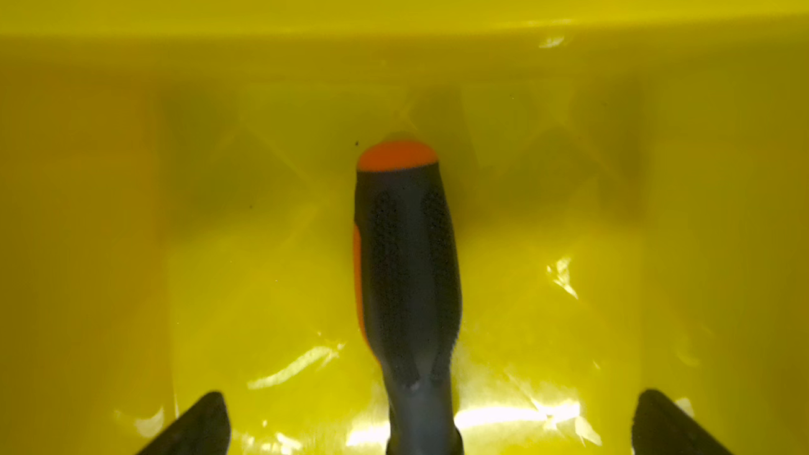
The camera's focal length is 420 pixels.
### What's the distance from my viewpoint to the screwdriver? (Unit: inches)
4.3

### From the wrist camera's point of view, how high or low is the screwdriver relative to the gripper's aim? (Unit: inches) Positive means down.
-0.9

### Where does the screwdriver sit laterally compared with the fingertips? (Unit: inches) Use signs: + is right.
-0.4

